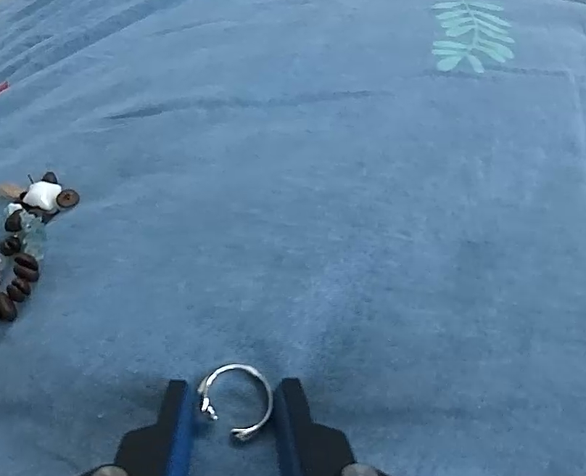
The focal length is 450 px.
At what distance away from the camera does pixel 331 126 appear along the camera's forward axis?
0.178 meters

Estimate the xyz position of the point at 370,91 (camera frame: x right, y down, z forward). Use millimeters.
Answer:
(36, -66, 191)

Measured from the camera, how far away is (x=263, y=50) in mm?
229

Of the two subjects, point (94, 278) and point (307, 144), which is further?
point (307, 144)

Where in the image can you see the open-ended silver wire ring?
(237, 401)

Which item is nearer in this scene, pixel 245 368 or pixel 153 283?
pixel 245 368

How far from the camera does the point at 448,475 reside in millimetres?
94

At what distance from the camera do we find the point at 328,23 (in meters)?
0.239

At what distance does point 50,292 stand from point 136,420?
0.066 meters

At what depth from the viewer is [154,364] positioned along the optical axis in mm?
124

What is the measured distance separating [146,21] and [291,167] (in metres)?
0.218

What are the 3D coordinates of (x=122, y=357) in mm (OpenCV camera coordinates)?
(-52, 37, 127)

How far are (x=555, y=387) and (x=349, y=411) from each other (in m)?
0.058

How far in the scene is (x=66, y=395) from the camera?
12.1 cm

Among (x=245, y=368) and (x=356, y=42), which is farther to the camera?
(x=356, y=42)

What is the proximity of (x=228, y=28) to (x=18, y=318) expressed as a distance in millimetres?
209

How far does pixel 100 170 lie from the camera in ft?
0.613

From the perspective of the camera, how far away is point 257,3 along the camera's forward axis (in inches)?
10.88
